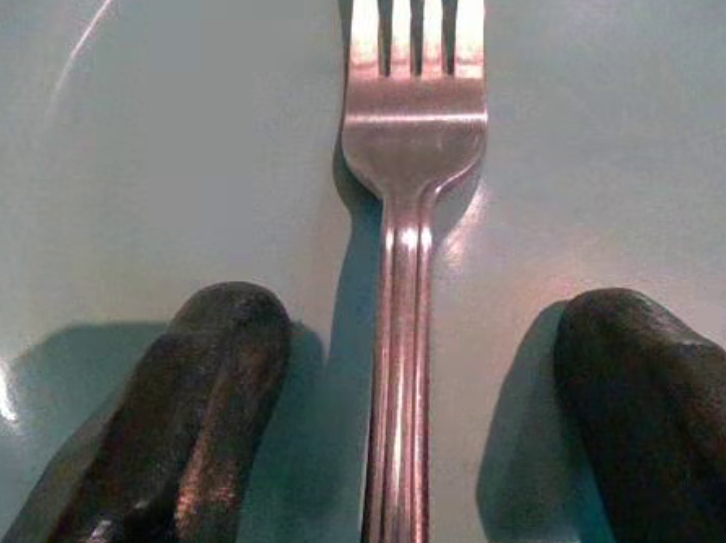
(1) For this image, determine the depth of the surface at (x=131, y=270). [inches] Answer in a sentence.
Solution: It's about 4.3 in away.
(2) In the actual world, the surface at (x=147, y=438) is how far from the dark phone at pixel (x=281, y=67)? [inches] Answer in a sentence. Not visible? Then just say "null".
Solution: null
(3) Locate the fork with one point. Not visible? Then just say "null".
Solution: (x=404, y=189)
